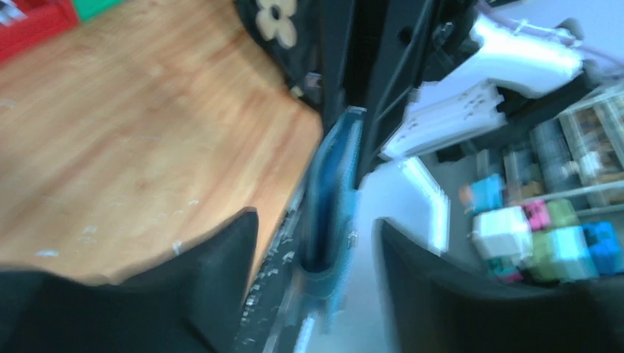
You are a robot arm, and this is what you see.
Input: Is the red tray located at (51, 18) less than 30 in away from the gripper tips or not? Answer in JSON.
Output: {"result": true}
